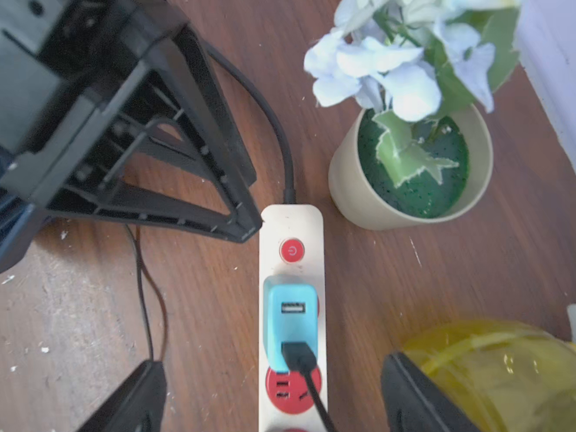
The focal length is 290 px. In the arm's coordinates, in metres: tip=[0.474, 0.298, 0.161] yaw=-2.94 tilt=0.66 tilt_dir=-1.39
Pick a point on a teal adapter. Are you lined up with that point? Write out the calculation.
Teal adapter: at (288, 319)
Spot straight below the gripper: (257, 313)
Error right in the picture: about 0.018 m
Error up in the picture: about 0.003 m
Picture right, in the arm's axes = (cos(yaw), sin(yaw)) = (cos(-2.94), sin(-2.94)) = (-0.980, -0.200)
Picture up, in the arm's axes = (-sin(yaw), cos(yaw)) = (0.200, -0.980)
Move = error right * picture right + error up * picture up = 0.018 * (-0.980, -0.200) + 0.003 * (0.200, -0.980) = (-0.017, -0.007) m
Goal = tip + move = (0.474, 0.298) + (-0.017, -0.007) = (0.457, 0.291) m
Length of the move = sqrt((-0.017)^2 + (-0.007)^2) = 0.018 m
Lined up (within 0.02 m)? 0.018 < 0.02, so yes
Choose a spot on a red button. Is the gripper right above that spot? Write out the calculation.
Red button: at (292, 250)
Spot straight below the gripper: (257, 313)
Error right in the picture: about 0.024 m
Error up in the picture: about 0.042 m
Picture right, in the arm's axes = (cos(yaw), sin(yaw)) = (cos(-2.94), sin(-2.94)) = (-0.980, -0.200)
Picture up, in the arm's axes = (-sin(yaw), cos(yaw)) = (0.200, -0.980)
Move = error right * picture right + error up * picture up = 0.024 * (-0.980, -0.200) + 0.042 * (0.200, -0.980) = (-0.015, -0.046) m
Goal = tip + move = (0.474, 0.298) + (-0.015, -0.046) = (0.459, 0.252) m
Length of the move = sqrt((-0.015)^2 + (-0.046)^2) = 0.048 m
Lined up (within 0.02 m)? 0.048 >= 0.02, so no
